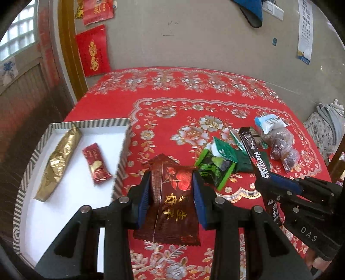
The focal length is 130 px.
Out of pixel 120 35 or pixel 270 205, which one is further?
pixel 120 35

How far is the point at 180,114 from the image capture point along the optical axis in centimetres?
30.3

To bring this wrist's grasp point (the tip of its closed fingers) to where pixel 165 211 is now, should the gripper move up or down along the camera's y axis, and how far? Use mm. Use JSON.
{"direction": "down", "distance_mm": 18}

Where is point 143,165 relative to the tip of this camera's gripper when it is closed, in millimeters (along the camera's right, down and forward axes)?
(-45, 4, 82)

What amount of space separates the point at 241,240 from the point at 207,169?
12.6 cm

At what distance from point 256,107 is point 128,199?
442 millimetres

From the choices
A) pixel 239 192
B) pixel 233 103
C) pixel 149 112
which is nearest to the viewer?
pixel 239 192

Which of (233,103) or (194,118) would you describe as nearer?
(194,118)

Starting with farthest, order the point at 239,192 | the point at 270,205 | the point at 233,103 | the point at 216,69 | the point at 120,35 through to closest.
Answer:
the point at 216,69, the point at 120,35, the point at 233,103, the point at 239,192, the point at 270,205

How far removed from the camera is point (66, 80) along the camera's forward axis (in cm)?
43.9

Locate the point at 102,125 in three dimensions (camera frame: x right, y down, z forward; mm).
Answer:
(-135, -32, 235)

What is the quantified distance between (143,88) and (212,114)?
225 millimetres

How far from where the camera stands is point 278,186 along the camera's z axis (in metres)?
0.103

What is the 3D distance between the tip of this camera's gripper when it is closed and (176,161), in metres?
0.091

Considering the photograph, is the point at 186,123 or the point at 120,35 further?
the point at 120,35

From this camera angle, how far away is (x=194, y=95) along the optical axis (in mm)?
367

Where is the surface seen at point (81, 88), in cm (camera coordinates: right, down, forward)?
(-47.6, -29.0, 55.1)

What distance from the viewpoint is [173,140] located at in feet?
0.823

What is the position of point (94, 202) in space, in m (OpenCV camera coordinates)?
(-0.116, 0.092, 0.162)

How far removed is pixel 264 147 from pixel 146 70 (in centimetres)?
52.7

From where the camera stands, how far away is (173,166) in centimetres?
11.4

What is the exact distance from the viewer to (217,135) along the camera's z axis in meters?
0.265

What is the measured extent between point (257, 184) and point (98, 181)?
0.723 feet

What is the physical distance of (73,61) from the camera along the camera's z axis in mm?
425

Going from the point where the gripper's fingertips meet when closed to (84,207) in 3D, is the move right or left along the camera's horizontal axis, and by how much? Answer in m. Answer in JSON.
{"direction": "left", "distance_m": 0.054}

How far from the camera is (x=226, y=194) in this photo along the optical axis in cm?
18.3

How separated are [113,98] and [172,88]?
0.184 meters
